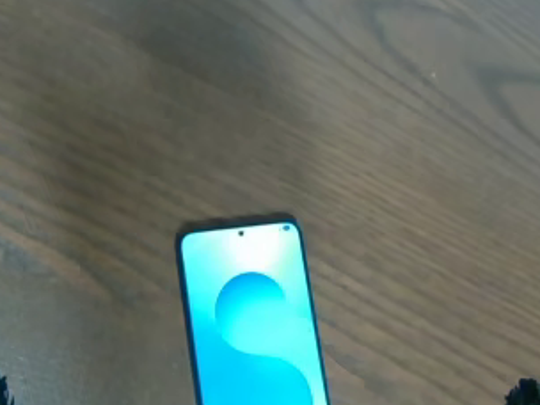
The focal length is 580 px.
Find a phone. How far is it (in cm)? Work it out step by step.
Location: (244, 276)
Endpoints: (194, 377), (320, 356)
Span in the image = sqrt((320 - 194)^2 + (377 - 356)^2) = 128 px
Physical span: about 7.3 cm
Depth = focal length * physical span / span in the image = 580 * 7.3 / 128 = 33.1 cm
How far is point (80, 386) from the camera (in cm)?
29.2
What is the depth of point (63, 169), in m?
0.31
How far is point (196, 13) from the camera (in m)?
0.36
